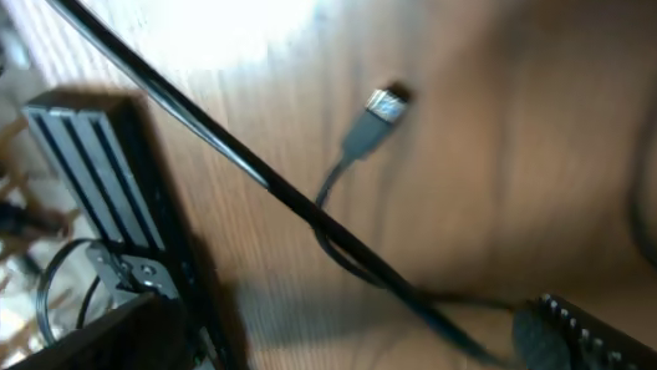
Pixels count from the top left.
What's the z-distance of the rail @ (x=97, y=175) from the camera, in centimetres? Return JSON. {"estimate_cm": 25.4}
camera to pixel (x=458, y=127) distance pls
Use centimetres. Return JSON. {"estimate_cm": 18.0}
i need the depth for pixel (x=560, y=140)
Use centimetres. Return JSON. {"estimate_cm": 16.9}
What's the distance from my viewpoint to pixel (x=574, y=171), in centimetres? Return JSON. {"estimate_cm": 17.6}
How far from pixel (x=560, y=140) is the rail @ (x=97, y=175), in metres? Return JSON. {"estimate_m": 0.256}
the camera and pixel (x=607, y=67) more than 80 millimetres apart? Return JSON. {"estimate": true}
